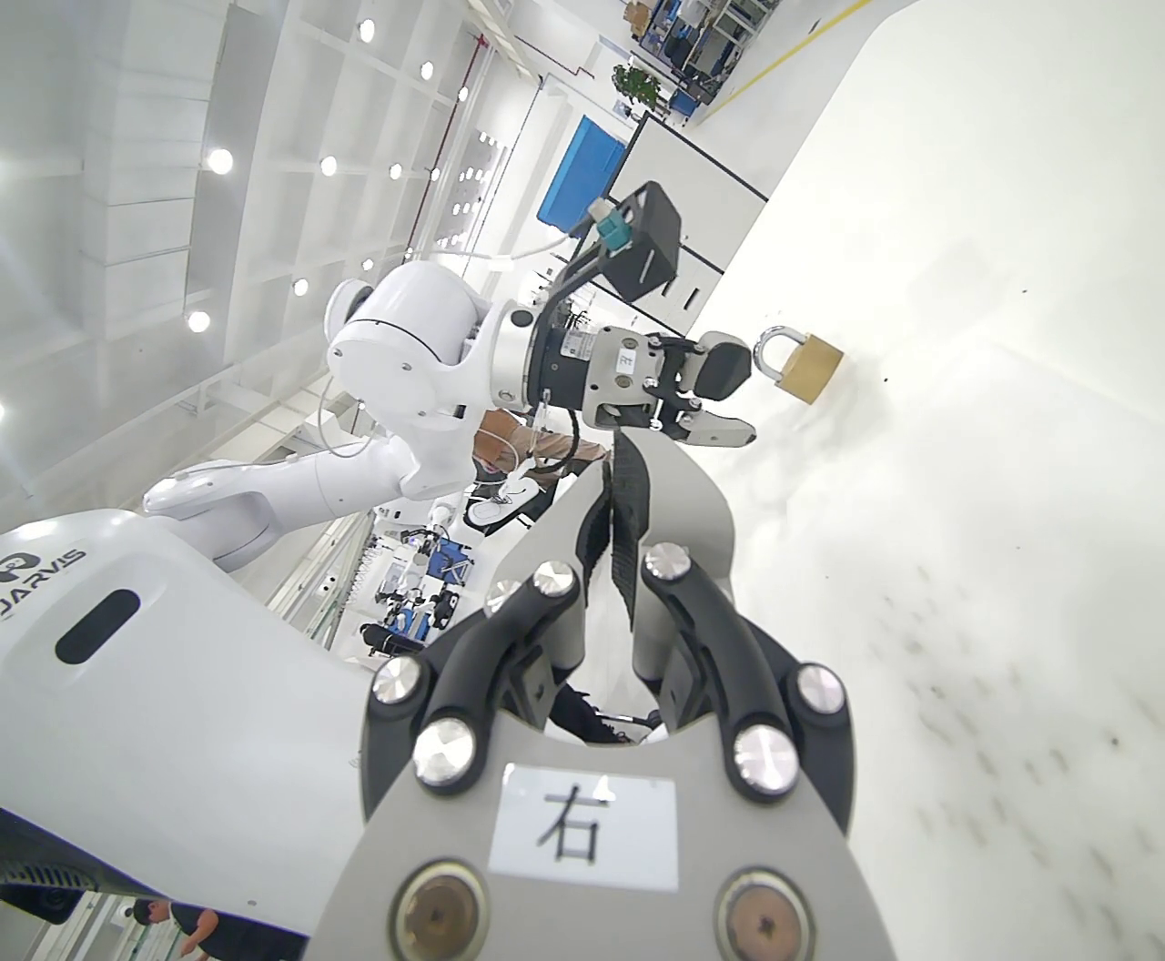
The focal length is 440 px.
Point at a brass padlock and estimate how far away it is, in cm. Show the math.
Position in the image: (811, 365)
Opposite edges: (778, 387), (808, 335)
Size in the image = √((808 - 778)² + (387 - 335)²) = 60 px
Actual size ≈ 4.2 cm
Distance from the camera = focal length · actual size / size in the image = 440 · 4.2 / 60 = 30.8 cm
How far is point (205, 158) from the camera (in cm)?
290.0
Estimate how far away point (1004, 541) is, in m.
0.163
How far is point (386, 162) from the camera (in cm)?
480.8
